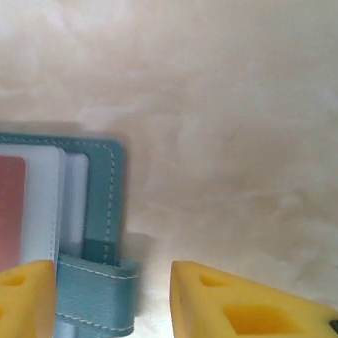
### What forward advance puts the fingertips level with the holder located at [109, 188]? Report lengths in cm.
About 4.5 cm, forward only.

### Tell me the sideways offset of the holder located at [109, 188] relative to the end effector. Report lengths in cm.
It's 0.1 cm left.

